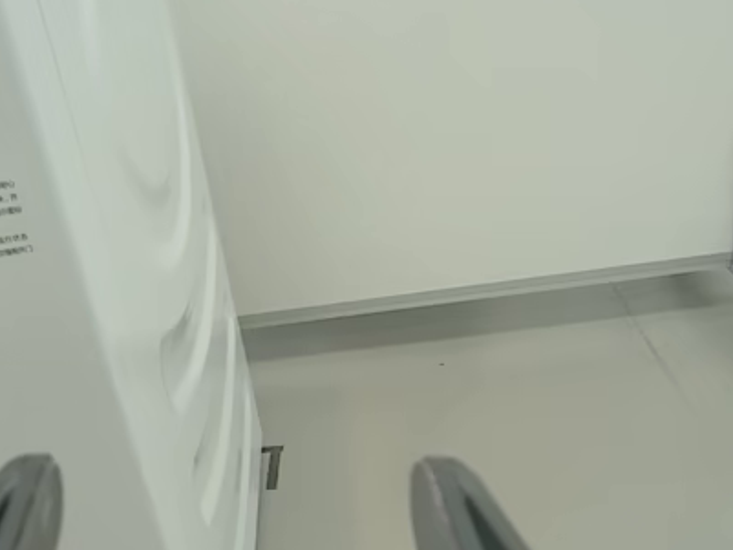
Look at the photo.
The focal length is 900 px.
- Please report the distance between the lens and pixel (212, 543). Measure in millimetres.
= 597
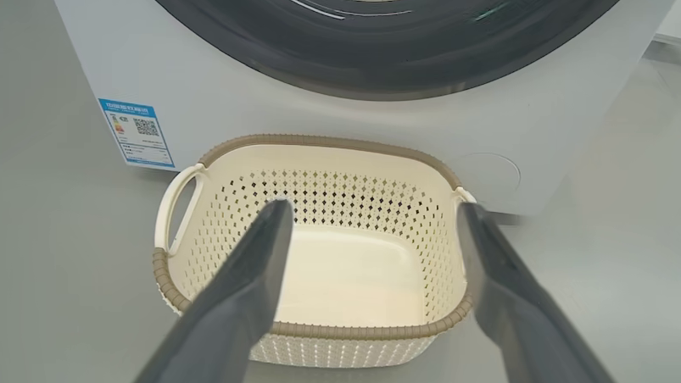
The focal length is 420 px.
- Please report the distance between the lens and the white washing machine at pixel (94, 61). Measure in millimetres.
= 451
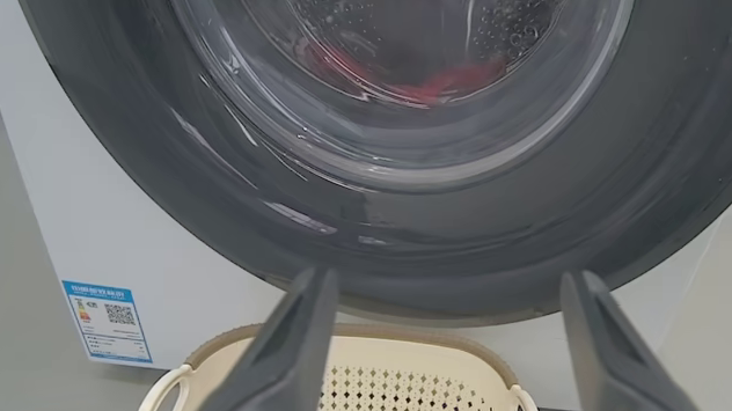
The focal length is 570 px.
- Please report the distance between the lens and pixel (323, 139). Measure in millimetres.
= 431
